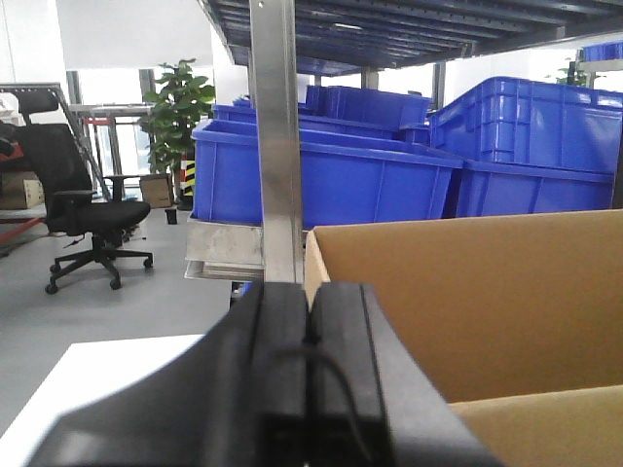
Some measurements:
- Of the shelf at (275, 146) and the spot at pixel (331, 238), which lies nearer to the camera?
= spot at pixel (331, 238)
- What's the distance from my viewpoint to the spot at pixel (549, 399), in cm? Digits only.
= 19.1
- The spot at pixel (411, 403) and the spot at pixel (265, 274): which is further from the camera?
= spot at pixel (265, 274)
